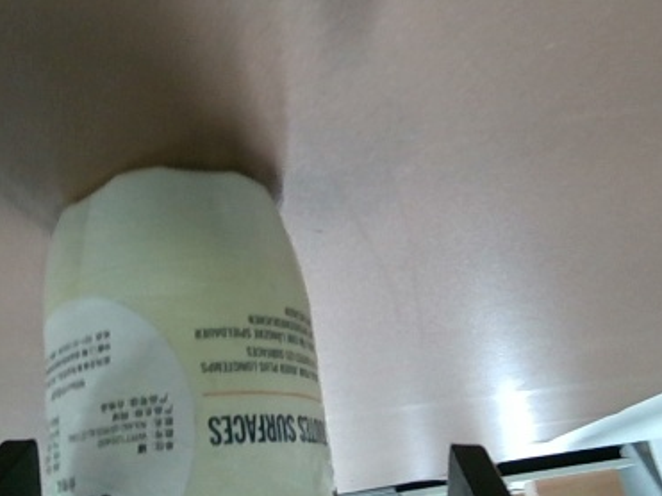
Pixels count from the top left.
As seen in the photo, which lies farther from the camera: the spot at <282, 325> or the spot at <218, 466>? the spot at <282, 325>
The can at <188, 413> is how far from the camera? (in cm) 15.2 centimeters
Depth estimate for the table at <568, 56>, please. (in cm) 17.1 centimeters
Camera-to-spot at <65, 247> range? (in cm) 18.3 centimeters
please estimate depth for the spot at <57, 425>
(in cm) 16.1 centimeters
How far back from the lens is the spot at <609, 305>? (in cm) 38.5 centimeters
